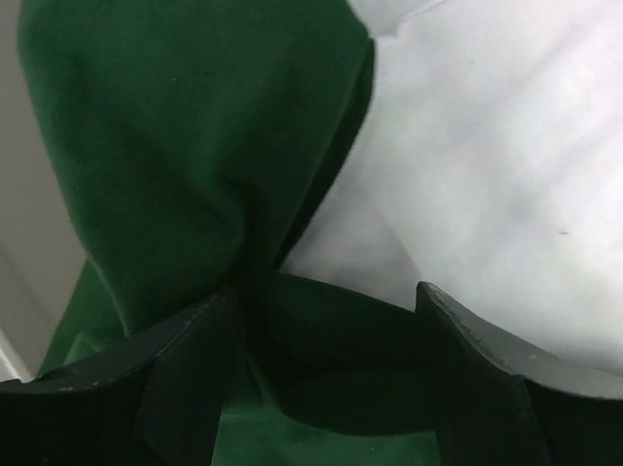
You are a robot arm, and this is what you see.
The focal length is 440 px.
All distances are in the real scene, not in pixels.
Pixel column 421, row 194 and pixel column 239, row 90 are 7 cm apart.
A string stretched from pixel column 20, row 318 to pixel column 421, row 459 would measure 20 cm.
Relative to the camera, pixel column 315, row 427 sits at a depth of 16 cm.
